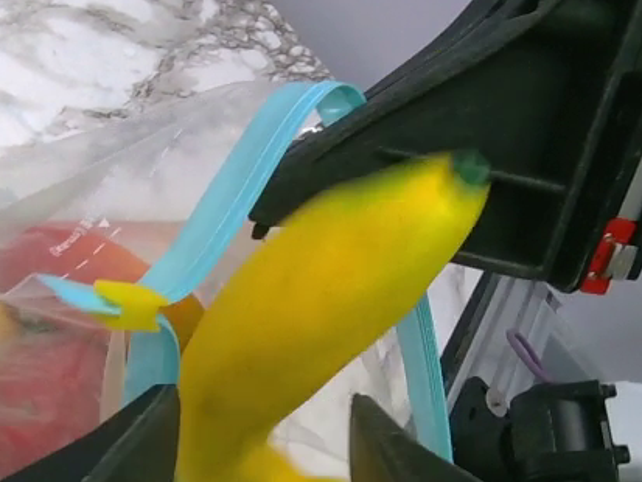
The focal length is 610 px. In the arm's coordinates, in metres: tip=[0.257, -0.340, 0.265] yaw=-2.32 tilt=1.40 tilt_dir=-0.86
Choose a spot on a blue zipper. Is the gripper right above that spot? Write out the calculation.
Blue zipper: at (241, 171)
Spot straight below the gripper: (223, 431)
Error right in the image ≈ -0.018 m, ignoring height (the point only appears right of the landing spot because of the viewpoint)
Error up in the image ≈ 0.052 m
Image right, in the arm's axes = (cos(yaw), sin(yaw)) = (cos(-2.32), sin(-2.32)) = (-0.681, -0.732)
Image up, in the arm's axes = (-sin(yaw), cos(yaw)) = (0.732, -0.681)
Move = error right · image right + error up · image up = -0.018 · (-0.681, -0.732) + 0.052 · (0.732, -0.681) = (0.050, -0.022) m
New position = tip + move = (0.257, -0.340) + (0.050, -0.022) = (0.307, -0.362) m
Distance to move = √(0.050² + (-0.022)²) = 0.055 m
Lined up (within 0.02 m)? 0.055 ≥ 0.02, so no
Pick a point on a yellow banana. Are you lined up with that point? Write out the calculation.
Yellow banana: at (311, 311)
Spot straight below the gripper: (223, 431)
Error right in the image ≈ 0.004 m
Error up in the image ≈ 0.020 m
Image right, in the arm's axes = (cos(yaw), sin(yaw)) = (cos(-2.32), sin(-2.32)) = (-0.681, -0.732)
Image up, in the arm's axes = (-sin(yaw), cos(yaw)) = (0.732, -0.681)
Move = error right · image right + error up · image up = 0.004 · (-0.681, -0.732) + 0.020 · (0.732, -0.681) = (0.012, -0.017) m
New position = tip + move = (0.257, -0.340) + (0.012, -0.017) = (0.269, -0.357) m
Distance to move = √(0.012² + (-0.017)²) = 0.021 m
Lined up (within 0.02 m)? 0.021 ≥ 0.02, so no
